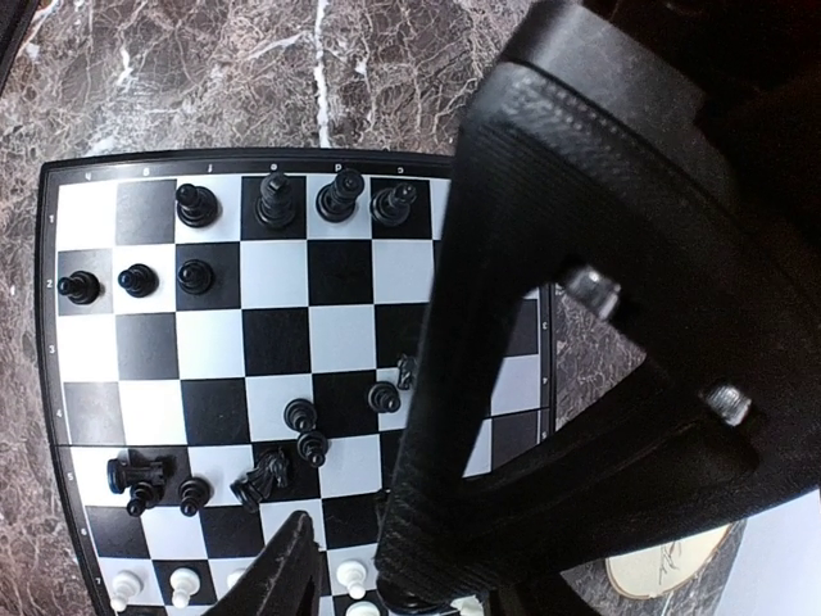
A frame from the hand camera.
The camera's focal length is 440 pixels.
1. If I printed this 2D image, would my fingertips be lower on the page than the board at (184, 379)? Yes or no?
Yes.
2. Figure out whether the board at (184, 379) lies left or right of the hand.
Left.
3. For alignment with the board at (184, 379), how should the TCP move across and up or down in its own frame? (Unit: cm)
10.0 cm to the left and 2.2 cm down.
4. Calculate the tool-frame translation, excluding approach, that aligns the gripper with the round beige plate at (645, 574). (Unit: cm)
20.3 cm to the right and 23.0 cm down.
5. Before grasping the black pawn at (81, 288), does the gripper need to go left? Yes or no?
Yes.
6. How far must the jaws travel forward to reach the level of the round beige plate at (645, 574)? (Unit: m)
About 0.095 m.
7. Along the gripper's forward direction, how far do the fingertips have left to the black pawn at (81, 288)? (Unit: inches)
About 3.5 in.
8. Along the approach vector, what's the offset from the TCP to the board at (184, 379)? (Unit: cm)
About 9.1 cm.
